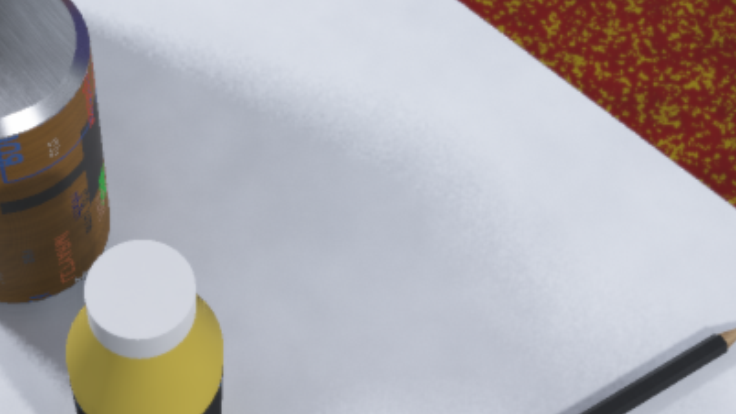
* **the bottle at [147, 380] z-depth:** 15.1 inches
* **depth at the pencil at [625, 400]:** 19.9 inches
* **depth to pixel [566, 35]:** 68.3 inches
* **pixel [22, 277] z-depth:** 19.1 inches
